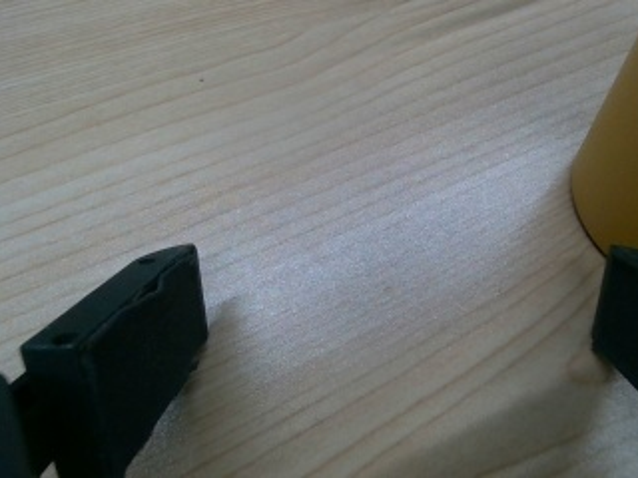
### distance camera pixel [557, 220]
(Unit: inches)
4 in

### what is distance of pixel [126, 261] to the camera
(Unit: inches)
4 in

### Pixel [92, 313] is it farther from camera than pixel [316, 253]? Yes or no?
no

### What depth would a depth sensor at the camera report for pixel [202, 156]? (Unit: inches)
5 in

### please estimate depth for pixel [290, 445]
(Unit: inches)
4 in

